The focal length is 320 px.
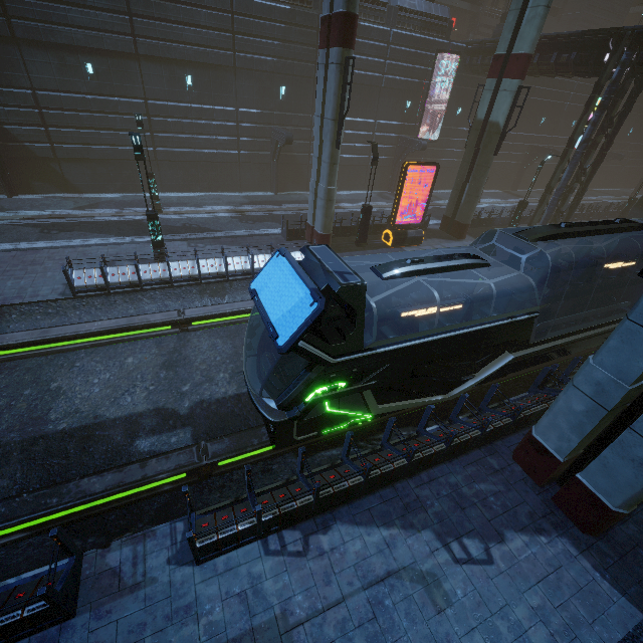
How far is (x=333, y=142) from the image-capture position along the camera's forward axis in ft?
50.1

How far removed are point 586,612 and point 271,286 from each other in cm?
895

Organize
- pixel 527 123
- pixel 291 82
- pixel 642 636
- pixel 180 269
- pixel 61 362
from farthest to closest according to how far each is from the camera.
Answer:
pixel 527 123 → pixel 291 82 → pixel 180 269 → pixel 61 362 → pixel 642 636

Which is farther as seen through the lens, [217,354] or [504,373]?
[217,354]

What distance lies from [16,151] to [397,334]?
26.8m

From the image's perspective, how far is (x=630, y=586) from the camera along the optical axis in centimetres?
664

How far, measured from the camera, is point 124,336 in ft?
41.3

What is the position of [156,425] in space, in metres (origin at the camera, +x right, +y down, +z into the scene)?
(-5.04, 3.17, 9.80)

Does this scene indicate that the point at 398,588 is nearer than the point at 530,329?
Yes

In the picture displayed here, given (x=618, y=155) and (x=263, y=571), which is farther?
(x=618, y=155)

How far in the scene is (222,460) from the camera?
27.7 feet

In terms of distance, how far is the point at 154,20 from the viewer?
1958cm

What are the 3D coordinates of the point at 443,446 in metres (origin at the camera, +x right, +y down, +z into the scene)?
(3.06, 3.13, 8.05)

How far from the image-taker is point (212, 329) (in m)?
13.8

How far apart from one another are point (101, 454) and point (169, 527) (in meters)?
3.71

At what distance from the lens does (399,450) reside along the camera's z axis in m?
7.97

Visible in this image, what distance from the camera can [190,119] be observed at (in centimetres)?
2303

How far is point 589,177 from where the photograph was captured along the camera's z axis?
23.3 m

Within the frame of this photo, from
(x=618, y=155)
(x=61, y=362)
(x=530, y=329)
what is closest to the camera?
(x=530, y=329)

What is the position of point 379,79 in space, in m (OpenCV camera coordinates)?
(4.73, -19.79, 26.33)

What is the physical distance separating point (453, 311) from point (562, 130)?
43713mm

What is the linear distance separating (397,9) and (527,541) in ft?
110

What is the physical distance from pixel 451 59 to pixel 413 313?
31842 millimetres
